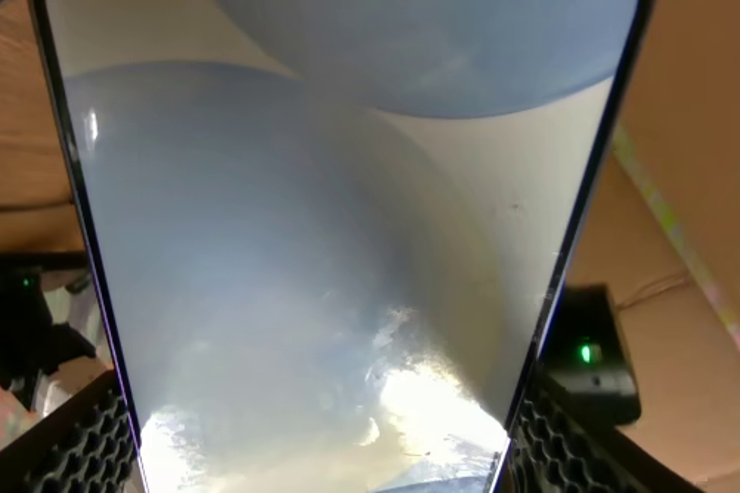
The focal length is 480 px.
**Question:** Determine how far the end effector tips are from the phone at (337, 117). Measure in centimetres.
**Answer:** Approx. 5.8 cm

